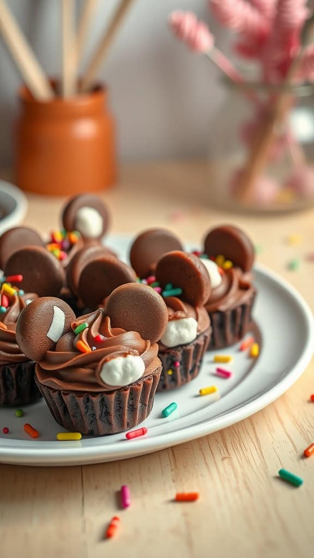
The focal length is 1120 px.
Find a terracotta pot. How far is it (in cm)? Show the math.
Pixel: (65, 144)
Opposite edges: (26, 189), (106, 90)
Size in the image = sqrt((106 - 26)^2 + (189 - 90)^2) = 127 px
Physical size ≈ 8.9 cm
Depth = focal length * physical size / size in the image = 1120 * 8.9 / 127 = 78.5 cm
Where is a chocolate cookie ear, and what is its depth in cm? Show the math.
Pixel: (42, 326)
Opposite edges: (23, 352), (62, 300)
Size in the image = sqrt((62 - 23)^2 + (352 - 300)^2) = 65 px
Physical size ≈ 2.8 cm
Depth = focal length * physical size / size in the image = 1120 * 2.8 / 65 = 48.2 cm
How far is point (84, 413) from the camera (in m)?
0.484
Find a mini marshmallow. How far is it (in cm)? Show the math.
Pixel: (122, 370)
Opposite edges: (100, 376), (144, 365)
Size in the image = sqrt((144 - 100)^2 + (376 - 365)^2) = 45 px
Physical size ≈ 1.9 cm
Depth = focal length * physical size / size in the image = 1120 * 1.9 / 45 = 47.3 cm
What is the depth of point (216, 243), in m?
0.586
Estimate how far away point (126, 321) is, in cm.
49.3
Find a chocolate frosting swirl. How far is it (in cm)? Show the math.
Pixel: (91, 363)
Opposite edges: (36, 372), (156, 344)
Size in the image = sqrt((156 - 36)^2 + (372 - 344)^2) = 123 px
Physical size ≈ 5.3 cm
Depth = focal length * physical size / size in the image = 1120 * 5.3 / 123 = 48.3 cm
